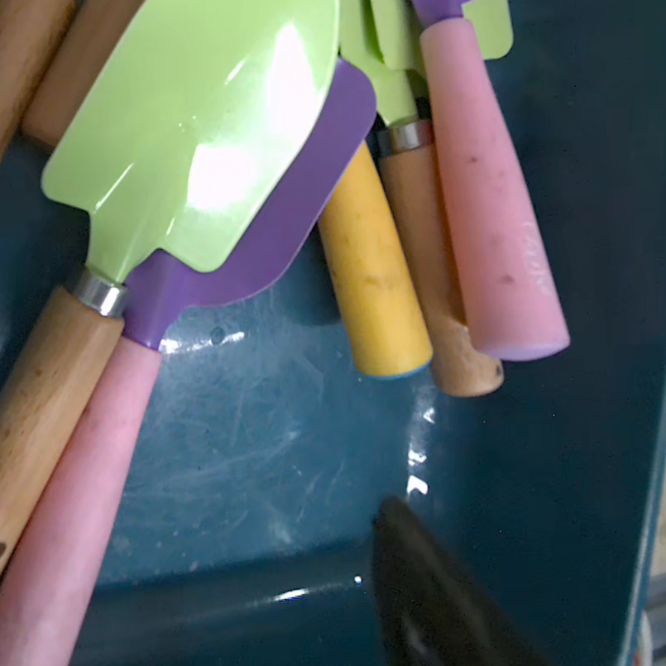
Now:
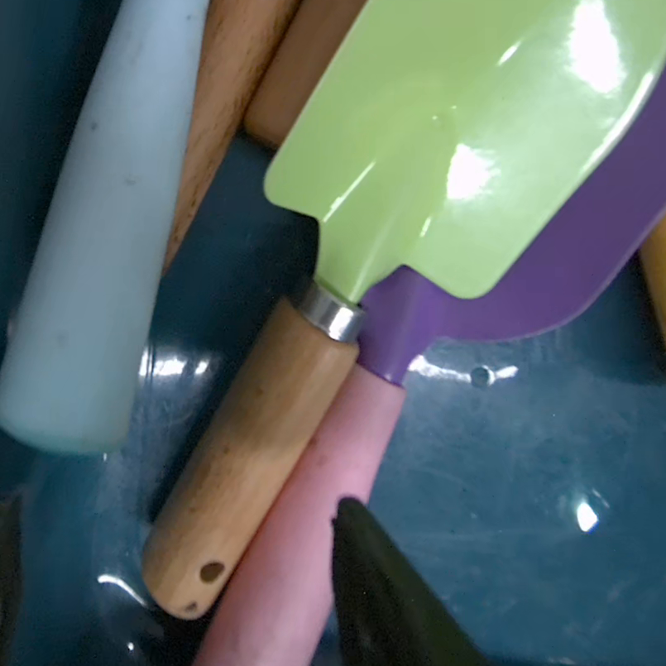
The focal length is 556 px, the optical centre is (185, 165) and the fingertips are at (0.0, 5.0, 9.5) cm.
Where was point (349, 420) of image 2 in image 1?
[117, 386]
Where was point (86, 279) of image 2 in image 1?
out of view
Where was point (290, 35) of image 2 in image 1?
[63, 49]
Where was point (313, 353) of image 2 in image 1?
[86, 330]
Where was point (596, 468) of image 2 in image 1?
[296, 394]
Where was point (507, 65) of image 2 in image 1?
[230, 85]
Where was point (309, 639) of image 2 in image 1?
[85, 588]
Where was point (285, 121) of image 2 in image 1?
[59, 126]
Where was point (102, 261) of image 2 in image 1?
out of view
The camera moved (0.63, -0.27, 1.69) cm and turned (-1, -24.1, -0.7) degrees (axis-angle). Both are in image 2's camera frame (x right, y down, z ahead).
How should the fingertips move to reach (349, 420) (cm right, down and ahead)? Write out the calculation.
In image 1: (117, 386)
Lens distortion: small
Corrected for the turn = (117, 386) rotated by (1, 24.1, 0.7) degrees = (353, 383)
Shift in y = 383 - 420 = -37 px
Pixels from centre = 383 - 165 = 218 px
Depth = (focal length · move down - pixels from centre · move ahead) / shift = (556 · (-0.27) - 218 · 1.69) / (-37) = (-150.12 - 368.42) / (-37) = -518.54 / (-37) = 14.0 cm
Right of the camera ≈ 4.1 cm
Down from the camera ≈ 6.0 cm
Offset = (right, down, depth) - fingertips = (4.1, 6.0, 14.0) - (0.0, 5.0, 9.5) = (4.1, 1.0, 4.5) cm
Is that point where the fingertips would close? no
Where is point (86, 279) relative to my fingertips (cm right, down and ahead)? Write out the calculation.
In image 1: out of view, so can't triangulate
Estimated depth ≈ 9.7 cm
Right of the camera ≈ -1.7 cm
Down from the camera ≈ 1.8 cm
Offset = (right, down, depth) - fingertips = (-1.7, 1.8, 9.7) - (0.0, 5.0, 9.5) = (-1.7, -3.2, 0.2) cm
Is that point where the fingertips would close? no
